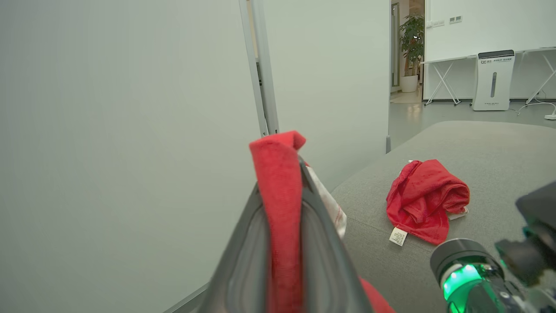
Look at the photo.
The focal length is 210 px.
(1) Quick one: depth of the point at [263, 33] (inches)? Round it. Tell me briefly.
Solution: The scene depth at the point at [263, 33] is 26 in.
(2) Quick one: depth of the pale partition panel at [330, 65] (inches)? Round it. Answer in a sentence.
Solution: The scene depth at the pale partition panel at [330, 65] is 35 in.
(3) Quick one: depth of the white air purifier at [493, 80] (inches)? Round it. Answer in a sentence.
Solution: The scene depth at the white air purifier at [493, 80] is 87 in.
